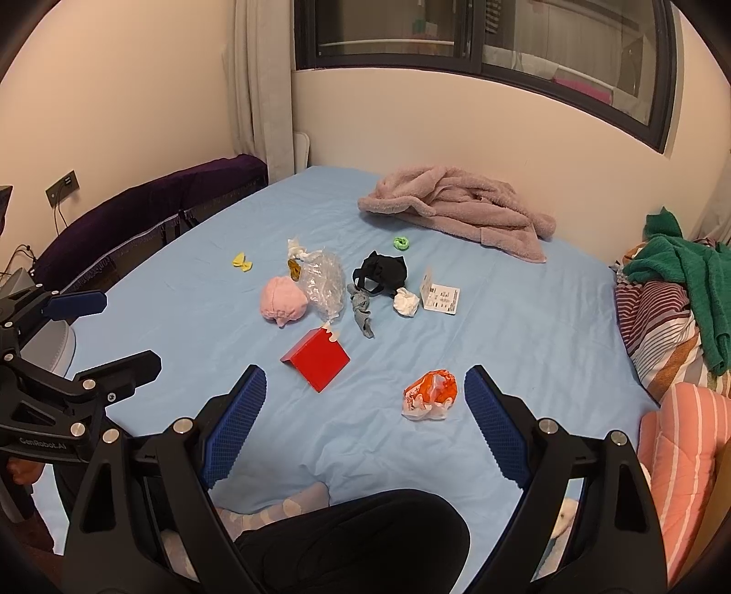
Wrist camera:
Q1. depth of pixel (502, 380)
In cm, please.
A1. about 47 cm

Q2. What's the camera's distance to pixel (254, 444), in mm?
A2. about 389 mm

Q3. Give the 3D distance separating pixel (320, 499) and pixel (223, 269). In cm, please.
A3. about 60 cm

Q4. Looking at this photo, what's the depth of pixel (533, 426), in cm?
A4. about 7 cm

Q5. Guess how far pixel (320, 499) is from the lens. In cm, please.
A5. about 33 cm

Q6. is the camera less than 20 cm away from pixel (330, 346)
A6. no

